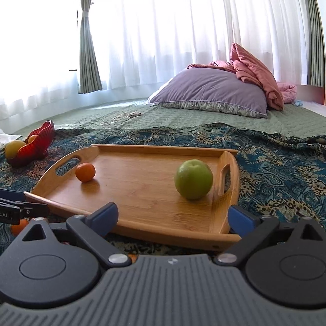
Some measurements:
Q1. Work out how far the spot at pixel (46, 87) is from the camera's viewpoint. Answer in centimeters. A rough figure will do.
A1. 130 cm

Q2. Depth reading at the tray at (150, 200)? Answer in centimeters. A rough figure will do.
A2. 29 cm

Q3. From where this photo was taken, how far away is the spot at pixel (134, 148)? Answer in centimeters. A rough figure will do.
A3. 46 cm

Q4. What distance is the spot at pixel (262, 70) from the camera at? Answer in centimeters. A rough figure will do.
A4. 86 cm

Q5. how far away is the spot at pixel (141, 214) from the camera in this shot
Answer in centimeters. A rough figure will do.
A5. 26 cm

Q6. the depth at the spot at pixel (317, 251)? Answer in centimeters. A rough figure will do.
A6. 5 cm

